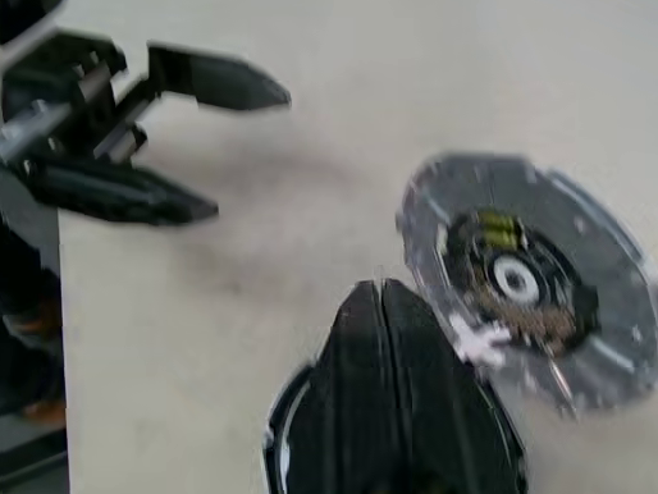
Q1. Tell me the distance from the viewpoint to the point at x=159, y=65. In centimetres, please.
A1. approximately 24.9 centimetres

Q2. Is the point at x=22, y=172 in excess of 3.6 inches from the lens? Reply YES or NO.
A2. YES

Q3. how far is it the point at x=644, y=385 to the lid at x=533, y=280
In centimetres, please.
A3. approximately 3.6 centimetres

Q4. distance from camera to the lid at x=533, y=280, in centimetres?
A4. approximately 14.4 centimetres

